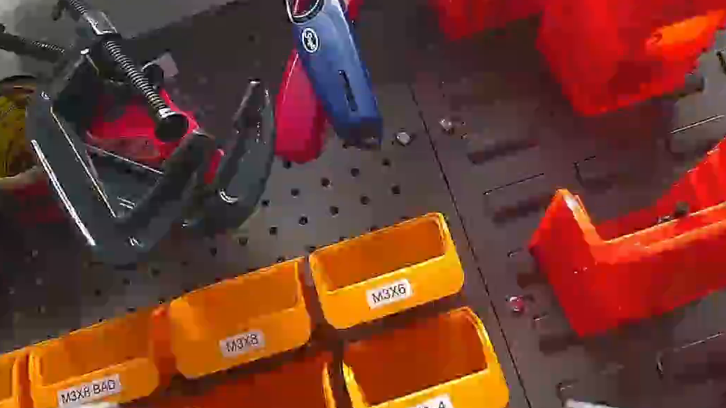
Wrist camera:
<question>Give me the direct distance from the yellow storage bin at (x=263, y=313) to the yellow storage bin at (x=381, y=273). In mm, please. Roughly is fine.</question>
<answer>99 millimeters</answer>
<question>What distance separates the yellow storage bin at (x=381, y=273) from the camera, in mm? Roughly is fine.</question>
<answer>502 millimeters</answer>
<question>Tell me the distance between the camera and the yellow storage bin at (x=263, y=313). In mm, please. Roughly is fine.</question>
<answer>450 millimeters</answer>
